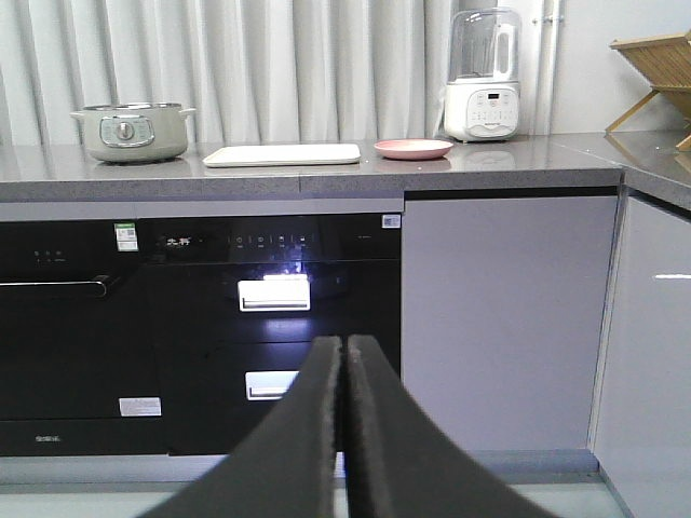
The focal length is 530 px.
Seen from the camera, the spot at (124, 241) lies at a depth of 119.2 centimeters.
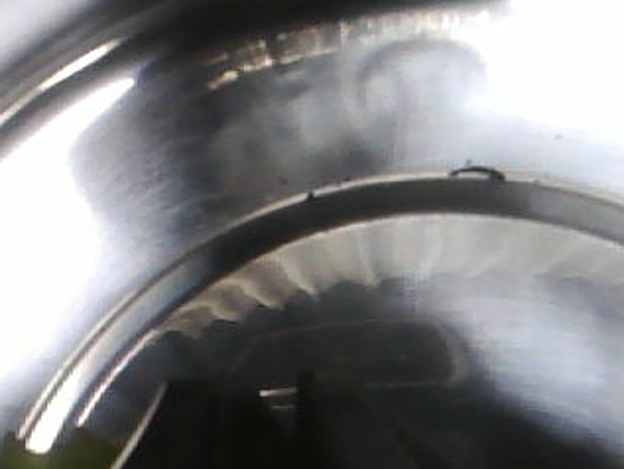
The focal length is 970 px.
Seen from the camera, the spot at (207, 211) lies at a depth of 12.7 centimeters.
